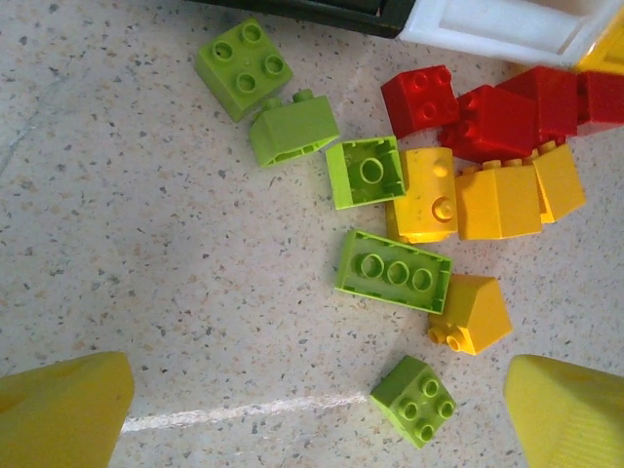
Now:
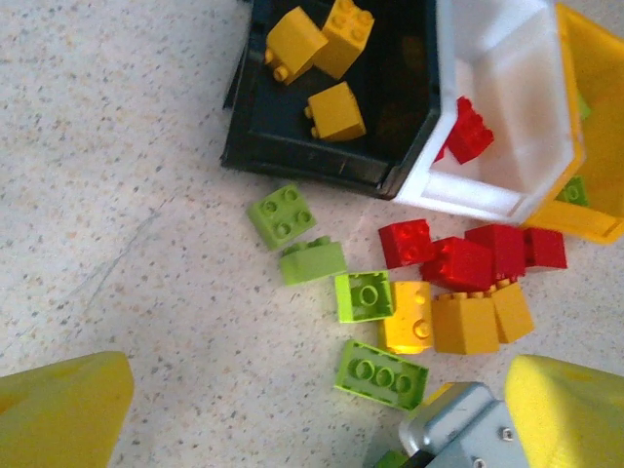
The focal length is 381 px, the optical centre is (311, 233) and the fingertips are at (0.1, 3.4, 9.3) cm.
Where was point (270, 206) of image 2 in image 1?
[222, 50]
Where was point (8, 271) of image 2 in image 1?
out of view
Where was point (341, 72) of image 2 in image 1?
out of view
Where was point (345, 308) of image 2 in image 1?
[342, 189]
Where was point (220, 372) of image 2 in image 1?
[185, 282]
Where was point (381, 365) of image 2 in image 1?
[393, 259]
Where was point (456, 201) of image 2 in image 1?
[487, 33]
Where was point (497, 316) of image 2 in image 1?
[539, 189]
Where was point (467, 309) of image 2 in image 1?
[501, 182]
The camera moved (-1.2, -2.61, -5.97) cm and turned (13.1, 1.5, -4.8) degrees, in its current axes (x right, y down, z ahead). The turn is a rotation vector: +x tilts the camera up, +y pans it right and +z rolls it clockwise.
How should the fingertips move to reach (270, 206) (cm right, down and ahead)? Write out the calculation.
Same point in image 1: (222, 50)
Lens distortion: small
Corrected for the turn = (222, 50) rotated by (-13.1, -1.5, 4.8) degrees = (230, 141)
Disparity in y = 141 - 206 = -65 px
Pixels from centre = 141 - 233 = -92 px
Depth = (focal length * move down - pixels from centre * move ahead) / disparity = (381 * (-2.61) - (-92) * (-5.97)) / (-65) = (-994.41 - 549.24) / (-65) = -1543.65 / (-65) = 23.7 cm
Right of the camera = (x - centre x) * depth / focal length = (270 - 311) * 23.7 / 381 = -2.6 cm
Down from the camera = (y - centre y) * depth / focal length = (206 - 233) * 23.7 / 381 = -1.7 cm
From the fingertips = (right, down, depth) - fingertips = (-2.6, -1.7, 23.7) - (0.1, 3.4, 9.3) = (-2.7, -5.1, 14.4) cm
Between the fingers? no
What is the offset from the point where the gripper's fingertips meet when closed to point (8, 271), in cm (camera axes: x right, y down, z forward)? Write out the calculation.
Same point in image 1: out of view, so can't triangulate
Depth by eye ≈ 19.4 cm
Right of the camera ≈ -15.7 cm
Down from the camera ≈ 2.0 cm
From the fingertips = (right, down, depth) - fingertips = (-15.7, 2.0, 19.4) - (0.1, 3.4, 9.3) = (-15.8, -1.4, 10.1) cm
Between the fingers? no
